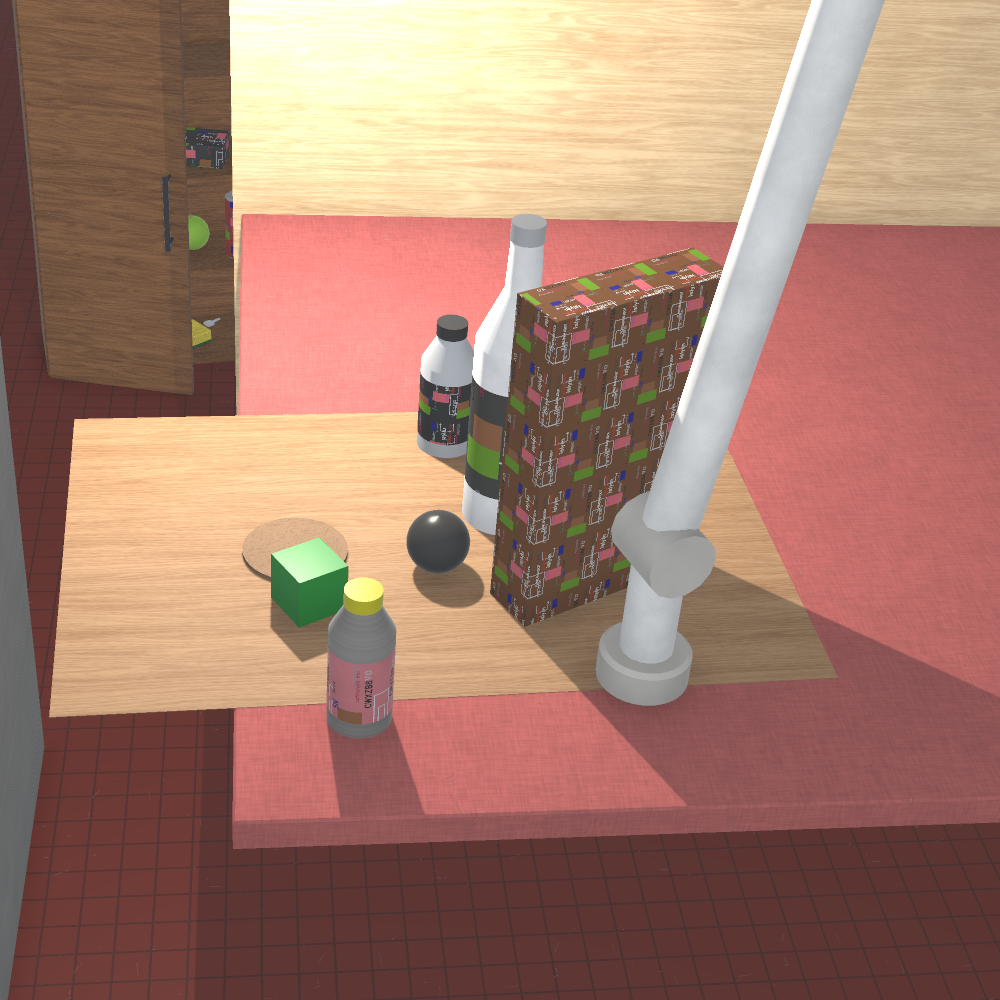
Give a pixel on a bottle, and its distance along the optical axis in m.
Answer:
(445, 390), 1.618 m

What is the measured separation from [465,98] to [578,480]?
787 millimetres

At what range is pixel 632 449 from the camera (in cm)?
141.4

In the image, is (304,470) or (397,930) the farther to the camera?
(397,930)

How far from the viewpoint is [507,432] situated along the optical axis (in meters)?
1.389

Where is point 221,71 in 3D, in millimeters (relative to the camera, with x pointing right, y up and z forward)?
(-526, 810, 3191)

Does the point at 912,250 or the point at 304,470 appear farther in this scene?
the point at 912,250

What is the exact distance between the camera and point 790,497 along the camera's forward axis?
1.652 meters

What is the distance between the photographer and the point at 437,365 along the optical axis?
1609 mm

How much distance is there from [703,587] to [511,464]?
0.239m

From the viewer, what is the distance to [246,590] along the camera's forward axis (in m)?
1.468

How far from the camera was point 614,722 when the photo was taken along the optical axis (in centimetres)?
136.5

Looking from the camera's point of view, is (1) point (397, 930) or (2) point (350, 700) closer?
(2) point (350, 700)

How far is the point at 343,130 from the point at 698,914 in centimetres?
118.6

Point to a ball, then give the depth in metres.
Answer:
[438, 541], 1.472 metres

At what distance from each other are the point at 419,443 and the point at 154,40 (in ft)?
5.285

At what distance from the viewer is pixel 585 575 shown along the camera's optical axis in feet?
4.811

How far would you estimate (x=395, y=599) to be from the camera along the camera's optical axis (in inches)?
58.01

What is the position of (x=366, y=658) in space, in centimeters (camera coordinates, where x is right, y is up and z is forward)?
(-10.1, -12.0, 128.0)
